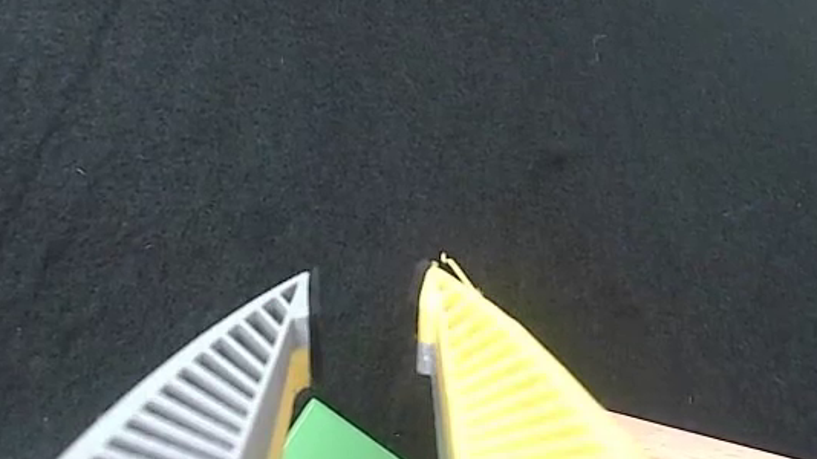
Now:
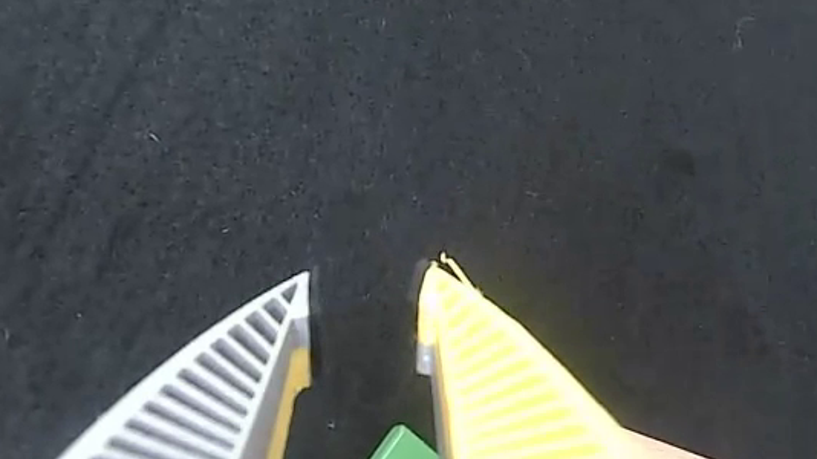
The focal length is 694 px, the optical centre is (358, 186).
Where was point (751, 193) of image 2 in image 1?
[615, 182]
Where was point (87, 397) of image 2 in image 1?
[29, 399]
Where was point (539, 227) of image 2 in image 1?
[430, 223]
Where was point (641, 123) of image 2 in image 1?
[515, 129]
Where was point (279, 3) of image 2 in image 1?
[188, 50]
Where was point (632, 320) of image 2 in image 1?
[517, 296]
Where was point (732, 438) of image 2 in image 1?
[612, 391]
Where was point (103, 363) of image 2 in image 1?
[42, 369]
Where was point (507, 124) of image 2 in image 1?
[396, 139]
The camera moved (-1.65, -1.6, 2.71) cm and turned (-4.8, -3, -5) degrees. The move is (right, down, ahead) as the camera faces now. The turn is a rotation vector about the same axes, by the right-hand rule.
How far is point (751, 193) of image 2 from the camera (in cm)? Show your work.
Same point in image 1: (615, 182)
Lens distortion: small
With the camera's turn undone = (615, 182) rotated by (4.8, 3, 5) degrees = (660, 148)
Parallax in x = 660 − 751 = -91 px
Pixels from centre = 660 − 358 = 302 px
Depth = (focal length × move right − pixels from centre × move ahead) ÷ parallax = (694 × (-1.65) − 302 × 2.71) ÷ (-91) = (-1145.1 − 818.42) ÷ (-91) = -1963.52 ÷ (-91) = 21.6 cm
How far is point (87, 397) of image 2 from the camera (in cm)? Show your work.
Same point in image 1: (29, 399)
Lens distortion: small
With the camera's turn undone = (29, 399) rotated by (4.8, 3, 5) degrees = (64, 306)
Parallax in y = 306 − 397 = -91 px
Pixels from centre = 306 − 186 = 120 px
Depth = (focal length × move down − pixels from centre × move ahead) ÷ parallax = (694 × (-1.6) − 120 × 2.71) ÷ (-91) = (-1110.4 − 325.2) ÷ (-91) = -1435.6 ÷ (-91) = 15.8 cm
